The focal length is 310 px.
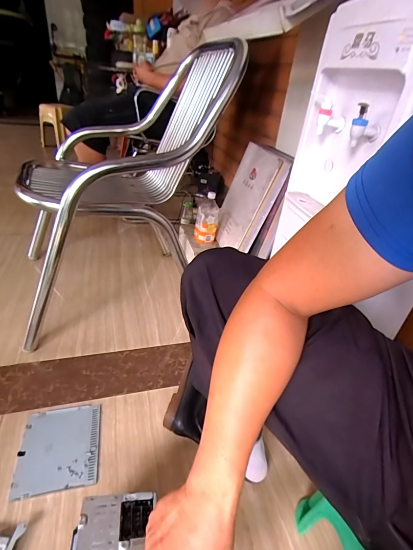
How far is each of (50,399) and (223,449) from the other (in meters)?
0.616

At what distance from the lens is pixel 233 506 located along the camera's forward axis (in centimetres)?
30.4

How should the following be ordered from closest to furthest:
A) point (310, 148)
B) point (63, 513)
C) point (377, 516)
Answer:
point (377, 516), point (63, 513), point (310, 148)

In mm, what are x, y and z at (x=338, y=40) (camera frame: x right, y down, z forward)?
(246, -435, 570)

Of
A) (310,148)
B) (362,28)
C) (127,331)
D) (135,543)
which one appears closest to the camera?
(135,543)

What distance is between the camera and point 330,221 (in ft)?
0.936

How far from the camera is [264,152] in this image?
1157 millimetres

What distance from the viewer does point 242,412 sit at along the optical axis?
32.3 cm

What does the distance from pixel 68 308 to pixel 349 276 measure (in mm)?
983

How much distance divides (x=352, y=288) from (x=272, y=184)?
0.857m

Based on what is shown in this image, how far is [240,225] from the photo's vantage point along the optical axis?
1191mm

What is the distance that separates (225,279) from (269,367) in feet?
0.478

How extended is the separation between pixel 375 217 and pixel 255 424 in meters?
0.234

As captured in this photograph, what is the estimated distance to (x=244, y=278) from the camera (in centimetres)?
43.2

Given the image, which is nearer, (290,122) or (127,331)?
(127,331)

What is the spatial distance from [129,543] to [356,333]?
400mm

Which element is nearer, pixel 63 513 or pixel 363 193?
pixel 363 193

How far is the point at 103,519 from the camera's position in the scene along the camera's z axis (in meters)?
0.405

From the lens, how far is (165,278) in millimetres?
1284

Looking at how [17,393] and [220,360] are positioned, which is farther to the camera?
[17,393]

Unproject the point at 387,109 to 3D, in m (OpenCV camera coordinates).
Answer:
(0.307, -0.282, 0.521)

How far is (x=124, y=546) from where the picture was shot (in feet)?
1.276

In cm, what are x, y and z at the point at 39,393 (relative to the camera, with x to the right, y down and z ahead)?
(-42.0, 30.0, 77.2)
